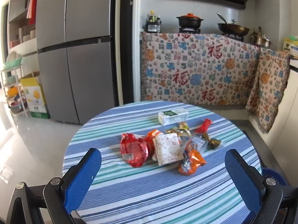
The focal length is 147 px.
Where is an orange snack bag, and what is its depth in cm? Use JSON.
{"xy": [191, 162], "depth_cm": 32.4}
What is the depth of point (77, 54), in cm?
90.0
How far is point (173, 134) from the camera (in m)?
0.39
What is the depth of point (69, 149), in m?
0.39
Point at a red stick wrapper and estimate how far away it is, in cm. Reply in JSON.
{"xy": [203, 125], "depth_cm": 50.2}
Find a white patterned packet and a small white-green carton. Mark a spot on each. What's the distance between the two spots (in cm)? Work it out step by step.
White patterned packet: pixel (167, 149), depth ~ 36.2 cm
Small white-green carton: pixel (172, 115), depth ~ 54.1 cm
Difference in the image plane ~ 7.9 cm
Depth difference = 54.1 - 36.2 = 17.9 cm
Total distance = sqrt(difference in the image plane**2 + depth difference**2) = sqrt(7.9**2 + 17.9**2) = 19.6 cm
